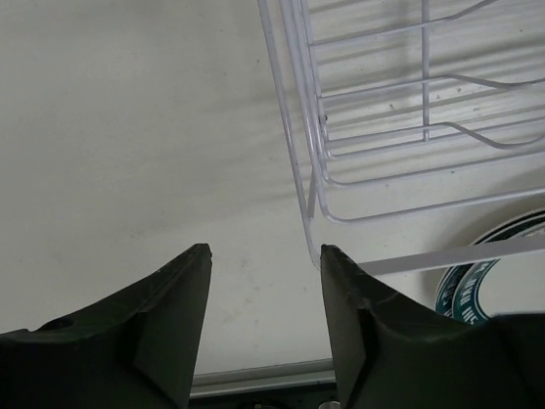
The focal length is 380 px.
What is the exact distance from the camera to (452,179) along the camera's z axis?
0.287 meters

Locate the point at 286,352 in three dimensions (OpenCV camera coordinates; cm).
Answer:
(1.5, 16.3, 41.6)

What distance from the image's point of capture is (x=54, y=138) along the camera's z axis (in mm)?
273

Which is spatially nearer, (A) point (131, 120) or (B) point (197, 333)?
(B) point (197, 333)

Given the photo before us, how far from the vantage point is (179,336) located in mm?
106

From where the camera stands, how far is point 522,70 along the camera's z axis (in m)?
0.239

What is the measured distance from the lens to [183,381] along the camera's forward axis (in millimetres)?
110

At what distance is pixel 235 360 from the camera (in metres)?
0.427

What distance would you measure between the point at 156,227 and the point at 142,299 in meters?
0.238

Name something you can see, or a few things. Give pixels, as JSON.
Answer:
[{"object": "silver wire dish rack", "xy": [304, 165]}]

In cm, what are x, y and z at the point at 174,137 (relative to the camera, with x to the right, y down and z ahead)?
(-6.9, -4.7, 27.1)

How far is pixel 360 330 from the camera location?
76mm

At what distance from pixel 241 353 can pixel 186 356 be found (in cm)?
32.8

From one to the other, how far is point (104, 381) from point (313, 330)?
352 mm

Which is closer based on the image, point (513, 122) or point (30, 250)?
point (513, 122)

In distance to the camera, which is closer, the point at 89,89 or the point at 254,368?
the point at 89,89

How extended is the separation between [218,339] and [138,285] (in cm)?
32.8

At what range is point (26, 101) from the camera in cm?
25.8
